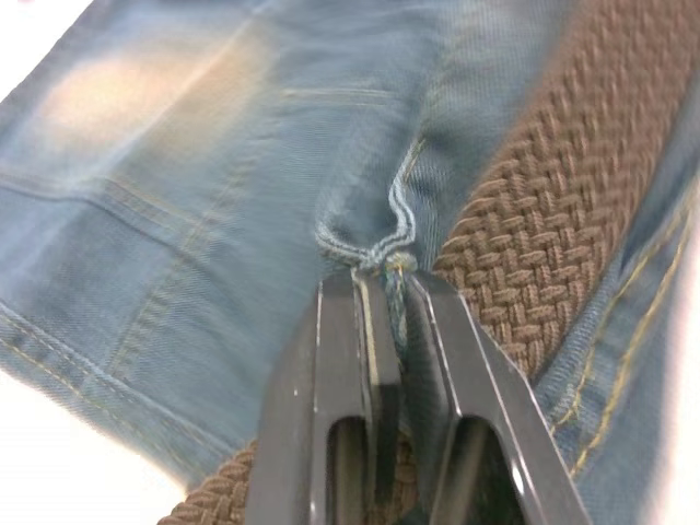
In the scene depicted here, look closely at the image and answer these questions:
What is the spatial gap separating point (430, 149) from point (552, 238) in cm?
5.0

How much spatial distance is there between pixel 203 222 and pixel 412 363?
5.23 inches

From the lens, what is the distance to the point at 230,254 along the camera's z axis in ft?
0.54

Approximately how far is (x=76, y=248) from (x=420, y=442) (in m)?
0.20

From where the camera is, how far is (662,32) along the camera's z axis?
0.12 meters

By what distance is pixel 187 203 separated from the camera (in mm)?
189

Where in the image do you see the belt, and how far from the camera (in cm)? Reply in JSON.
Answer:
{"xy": [546, 208], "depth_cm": 9.6}

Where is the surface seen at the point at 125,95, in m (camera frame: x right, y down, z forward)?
(-0.137, -0.102, 0.261)

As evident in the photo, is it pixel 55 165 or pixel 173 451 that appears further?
pixel 55 165

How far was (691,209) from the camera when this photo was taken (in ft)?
0.37

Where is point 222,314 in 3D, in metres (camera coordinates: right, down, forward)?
(-0.045, 0.019, 0.153)

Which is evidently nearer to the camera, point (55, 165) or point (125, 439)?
point (125, 439)

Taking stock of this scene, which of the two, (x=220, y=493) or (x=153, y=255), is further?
(x=153, y=255)

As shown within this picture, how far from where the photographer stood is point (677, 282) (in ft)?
0.35

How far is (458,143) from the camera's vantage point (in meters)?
0.13

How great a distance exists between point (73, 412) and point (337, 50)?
191 millimetres

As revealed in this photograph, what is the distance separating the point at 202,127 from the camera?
214mm

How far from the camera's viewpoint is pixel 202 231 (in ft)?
0.58
